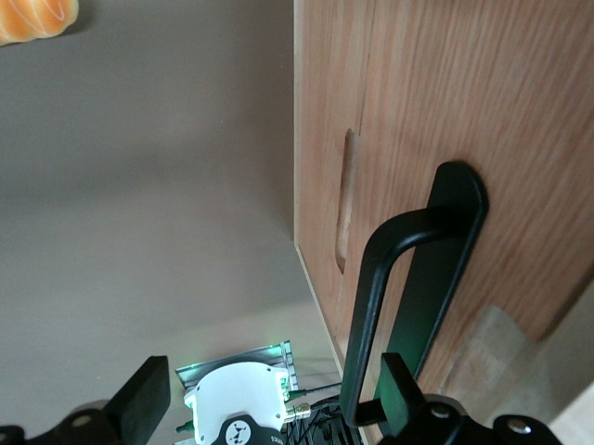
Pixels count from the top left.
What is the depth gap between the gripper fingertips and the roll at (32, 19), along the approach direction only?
About 12.3 centimeters along the axis.
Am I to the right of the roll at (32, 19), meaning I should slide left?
Yes
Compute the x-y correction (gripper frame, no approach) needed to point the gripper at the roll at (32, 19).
Move the gripper 17.5 centimeters left and 18.2 centimeters up.
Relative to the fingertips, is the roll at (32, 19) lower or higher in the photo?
The roll at (32, 19) is higher in the photo.
